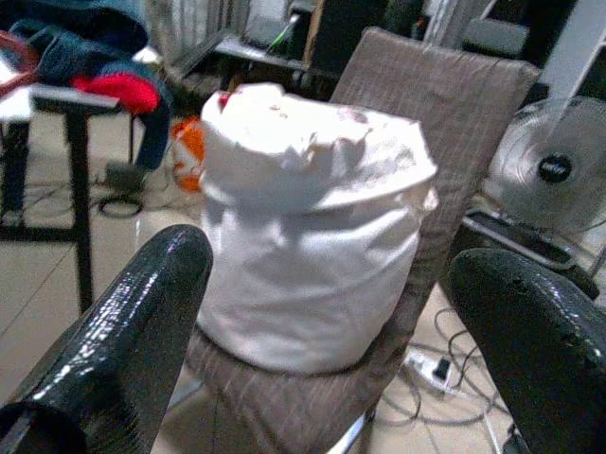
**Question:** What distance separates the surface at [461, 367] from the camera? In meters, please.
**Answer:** 1.305m.

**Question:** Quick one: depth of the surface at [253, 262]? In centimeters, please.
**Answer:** 52.4cm.

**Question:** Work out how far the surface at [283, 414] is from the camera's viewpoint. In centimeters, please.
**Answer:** 52.4cm.

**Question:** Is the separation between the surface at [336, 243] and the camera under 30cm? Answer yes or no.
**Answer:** No.

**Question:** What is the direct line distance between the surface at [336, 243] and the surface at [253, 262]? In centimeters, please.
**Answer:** 12.3cm.

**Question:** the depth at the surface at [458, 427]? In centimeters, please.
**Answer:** 110.4cm.

